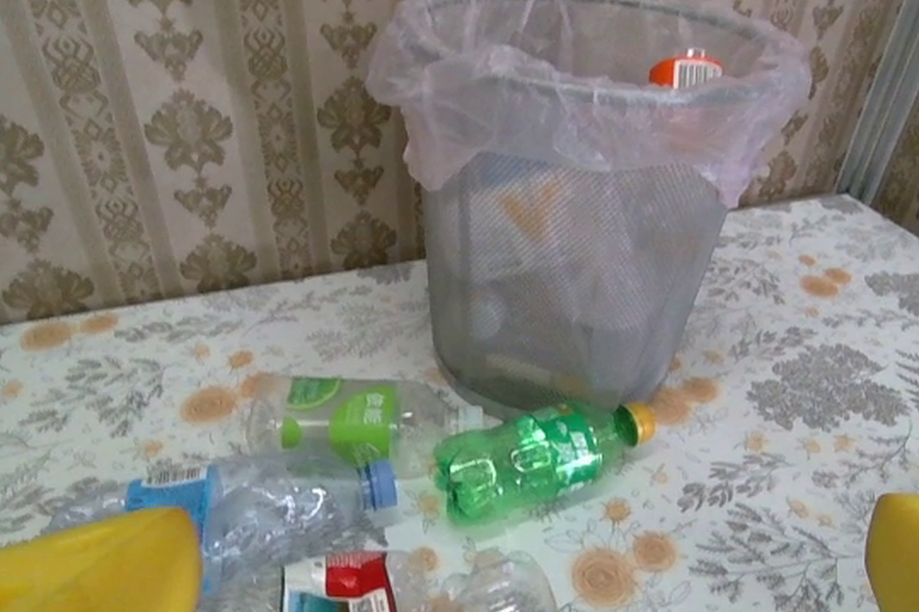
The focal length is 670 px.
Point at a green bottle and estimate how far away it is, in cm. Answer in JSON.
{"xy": [536, 461], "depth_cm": 43.6}
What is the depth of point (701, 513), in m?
0.47
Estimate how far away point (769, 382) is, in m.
0.59
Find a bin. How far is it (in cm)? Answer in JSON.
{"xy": [561, 273], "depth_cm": 42.8}
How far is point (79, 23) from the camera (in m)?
0.49
